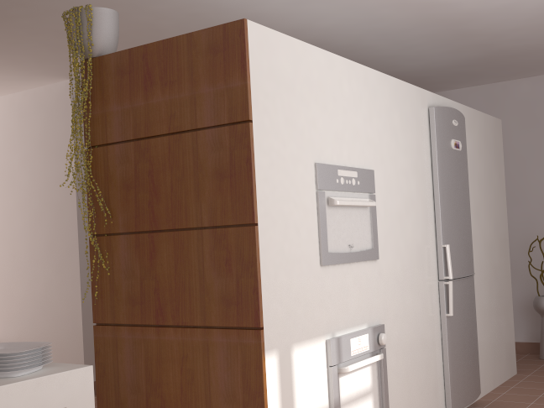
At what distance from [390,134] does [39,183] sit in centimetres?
320

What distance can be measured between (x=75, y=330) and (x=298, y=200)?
10.6ft

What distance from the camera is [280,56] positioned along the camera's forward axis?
10.3 ft

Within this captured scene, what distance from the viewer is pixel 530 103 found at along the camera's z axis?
6.95 meters

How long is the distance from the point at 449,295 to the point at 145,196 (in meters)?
2.18

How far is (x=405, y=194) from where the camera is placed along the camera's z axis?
421 centimetres

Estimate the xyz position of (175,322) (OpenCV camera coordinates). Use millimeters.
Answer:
(-403, 494, 3061)

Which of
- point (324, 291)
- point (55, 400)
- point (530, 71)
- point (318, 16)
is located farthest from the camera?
point (530, 71)

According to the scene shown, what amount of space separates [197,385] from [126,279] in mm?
567

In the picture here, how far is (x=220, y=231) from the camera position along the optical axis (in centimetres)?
295

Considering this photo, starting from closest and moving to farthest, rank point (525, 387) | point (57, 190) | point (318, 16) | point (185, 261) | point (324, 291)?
point (185, 261)
point (324, 291)
point (318, 16)
point (525, 387)
point (57, 190)

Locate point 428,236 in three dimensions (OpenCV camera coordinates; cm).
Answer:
(92, 19, 447)

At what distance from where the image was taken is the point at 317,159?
3.34 m

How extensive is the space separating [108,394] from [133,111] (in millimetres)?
1259

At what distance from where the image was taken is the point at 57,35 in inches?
183

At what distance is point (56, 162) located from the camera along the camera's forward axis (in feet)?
19.4

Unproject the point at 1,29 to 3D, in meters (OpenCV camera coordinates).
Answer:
(-1.64, -1.06, 4.44)

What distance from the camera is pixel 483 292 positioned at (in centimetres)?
532

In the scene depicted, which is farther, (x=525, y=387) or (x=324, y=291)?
(x=525, y=387)

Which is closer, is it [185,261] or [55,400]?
[55,400]

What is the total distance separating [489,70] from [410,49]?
4.09ft

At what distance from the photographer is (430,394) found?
14.2 ft

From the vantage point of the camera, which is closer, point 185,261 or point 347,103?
point 185,261
